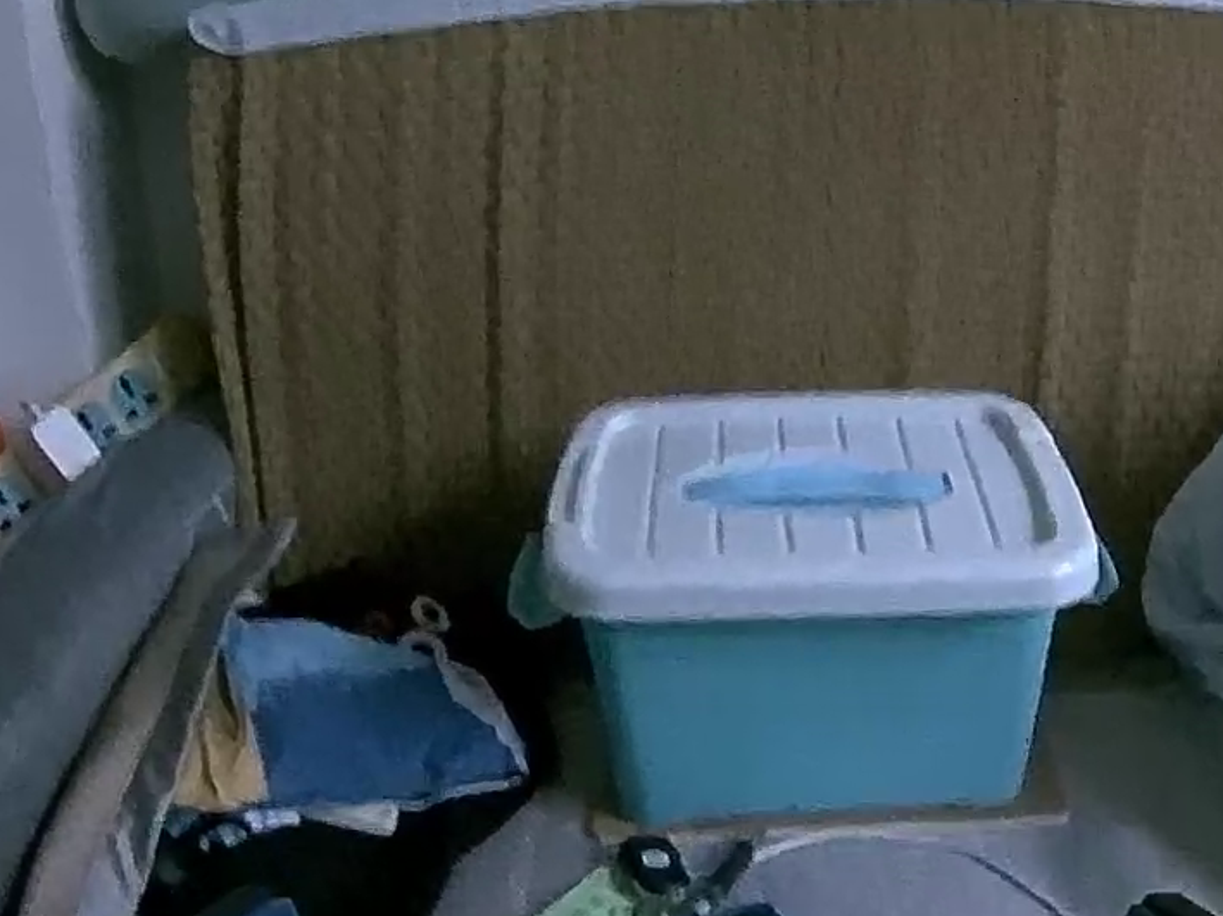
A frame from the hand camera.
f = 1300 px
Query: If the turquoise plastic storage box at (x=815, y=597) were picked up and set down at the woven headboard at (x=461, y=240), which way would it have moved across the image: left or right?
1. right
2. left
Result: 2
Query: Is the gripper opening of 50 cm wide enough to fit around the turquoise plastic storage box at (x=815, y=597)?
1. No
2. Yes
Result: 2
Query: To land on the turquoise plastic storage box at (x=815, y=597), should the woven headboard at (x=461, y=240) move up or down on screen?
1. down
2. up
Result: 1
